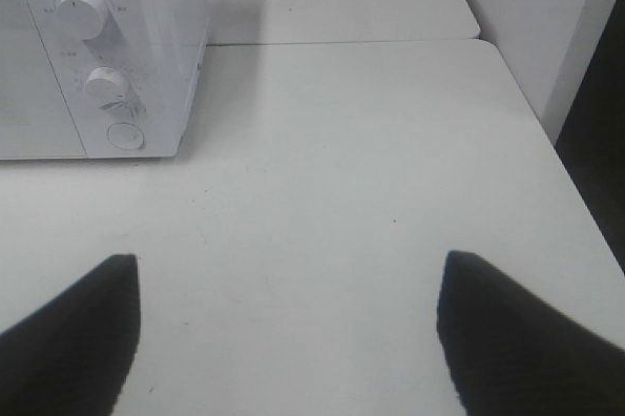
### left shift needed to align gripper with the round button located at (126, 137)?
Yep

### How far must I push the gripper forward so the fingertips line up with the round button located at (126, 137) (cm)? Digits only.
40.0

